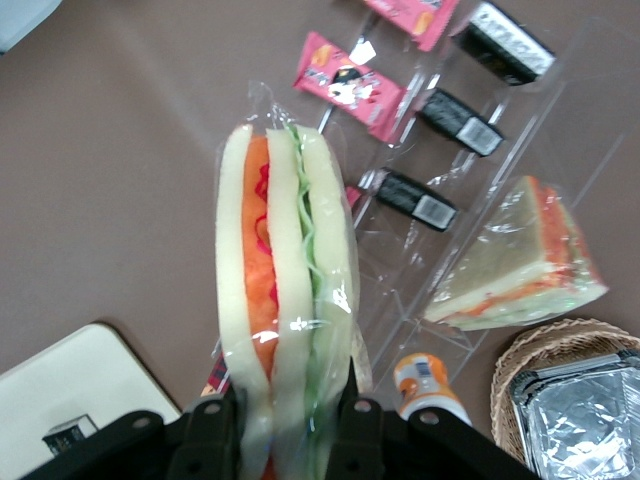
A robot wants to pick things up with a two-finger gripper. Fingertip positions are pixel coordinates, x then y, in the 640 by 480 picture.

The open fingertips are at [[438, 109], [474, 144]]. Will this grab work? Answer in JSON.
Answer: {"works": false, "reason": "too_narrow"}

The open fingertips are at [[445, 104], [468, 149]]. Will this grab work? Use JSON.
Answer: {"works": false, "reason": "too_narrow"}

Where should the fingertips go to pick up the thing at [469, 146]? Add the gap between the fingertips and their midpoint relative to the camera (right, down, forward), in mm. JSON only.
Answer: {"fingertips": [[435, 148], [470, 98]], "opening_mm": 52, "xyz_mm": [117, -107, 350]}

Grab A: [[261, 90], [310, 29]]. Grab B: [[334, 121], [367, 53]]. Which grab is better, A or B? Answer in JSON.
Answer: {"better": "B", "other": "slips"}

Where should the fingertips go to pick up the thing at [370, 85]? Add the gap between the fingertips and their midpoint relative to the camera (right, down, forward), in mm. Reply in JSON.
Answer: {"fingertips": [[334, 116], [367, 59]], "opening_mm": 69, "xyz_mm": [29, -167, 421]}

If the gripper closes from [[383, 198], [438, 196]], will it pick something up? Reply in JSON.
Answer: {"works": false, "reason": "too_narrow"}

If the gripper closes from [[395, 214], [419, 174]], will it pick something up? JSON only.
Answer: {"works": true}

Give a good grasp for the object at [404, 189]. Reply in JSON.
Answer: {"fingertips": [[397, 220], [425, 172]]}

